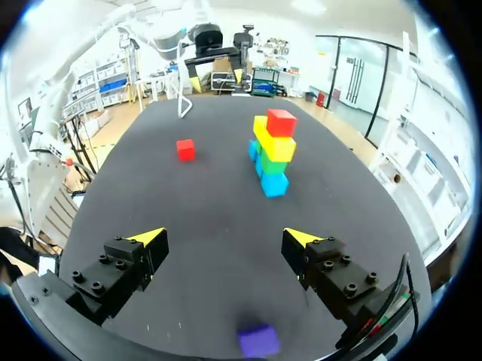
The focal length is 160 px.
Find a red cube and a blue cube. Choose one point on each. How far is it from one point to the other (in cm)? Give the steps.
Red cube: pixel (282, 123), depth ≈ 18.8 cm
Blue cube: pixel (275, 184), depth ≈ 22.6 cm
Offset across the image ≈ 8.0 cm
Depth offset = 22.6 - 18.8 = 3.8 cm
Distance = √(offset across the image² + depth offset²) = √(8.0² + 3.8²) = 8.9 cm
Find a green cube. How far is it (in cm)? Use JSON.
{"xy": [269, 167], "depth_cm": 22.2}
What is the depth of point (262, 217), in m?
0.212
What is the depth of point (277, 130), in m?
0.195
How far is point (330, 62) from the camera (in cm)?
291.2
